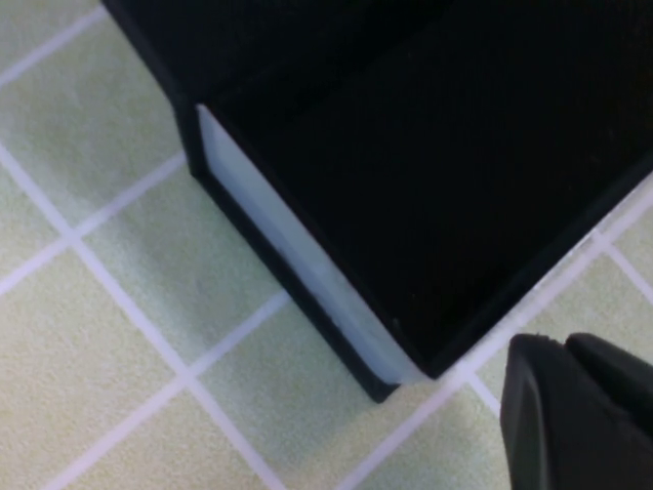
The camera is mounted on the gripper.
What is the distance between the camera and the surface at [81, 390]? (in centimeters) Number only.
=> 13.1
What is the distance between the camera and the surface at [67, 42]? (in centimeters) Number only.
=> 14.9
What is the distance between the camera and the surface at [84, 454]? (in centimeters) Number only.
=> 12.8
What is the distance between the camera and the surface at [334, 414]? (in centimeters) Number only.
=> 13.5
